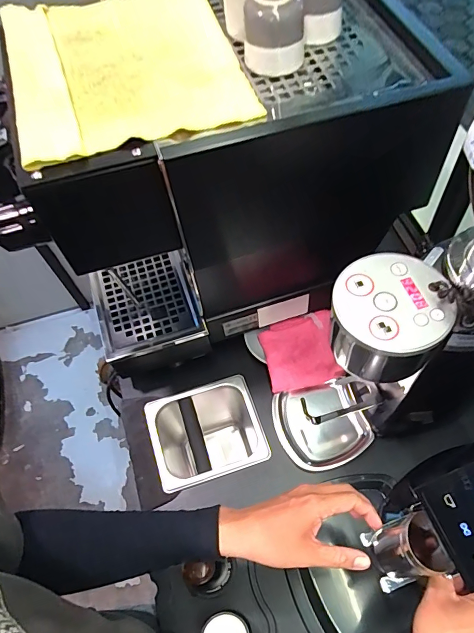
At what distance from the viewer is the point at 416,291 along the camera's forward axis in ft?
1.323

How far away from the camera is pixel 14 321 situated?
6.332 feet

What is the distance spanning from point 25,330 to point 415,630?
6.599 feet

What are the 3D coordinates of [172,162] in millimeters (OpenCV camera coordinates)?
(-55, -129, 410)

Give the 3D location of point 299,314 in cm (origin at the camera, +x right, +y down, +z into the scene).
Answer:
(11.3, 0.7, 71.1)

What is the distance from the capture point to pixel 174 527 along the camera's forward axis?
37.3cm

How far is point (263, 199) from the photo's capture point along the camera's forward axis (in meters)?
0.485

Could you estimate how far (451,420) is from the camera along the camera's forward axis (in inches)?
23.21

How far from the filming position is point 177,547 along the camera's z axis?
1.179 feet

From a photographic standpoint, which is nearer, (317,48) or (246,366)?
(317,48)

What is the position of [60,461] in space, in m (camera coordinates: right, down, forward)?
(-0.710, 0.608, 1.582)

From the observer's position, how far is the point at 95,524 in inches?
15.32

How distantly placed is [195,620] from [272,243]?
20.31 inches

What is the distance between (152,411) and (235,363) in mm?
163

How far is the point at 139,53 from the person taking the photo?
513 millimetres

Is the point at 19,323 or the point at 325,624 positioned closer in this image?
the point at 325,624

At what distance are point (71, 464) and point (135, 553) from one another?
139.0 cm

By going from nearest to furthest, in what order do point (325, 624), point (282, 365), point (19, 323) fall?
point (325, 624)
point (282, 365)
point (19, 323)

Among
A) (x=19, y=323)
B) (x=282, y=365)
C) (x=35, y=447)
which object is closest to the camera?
(x=282, y=365)

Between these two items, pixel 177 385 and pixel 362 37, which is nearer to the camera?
pixel 362 37

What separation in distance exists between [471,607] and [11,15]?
31.45 inches

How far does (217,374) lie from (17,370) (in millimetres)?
1492

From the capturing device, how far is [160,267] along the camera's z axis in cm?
63.7
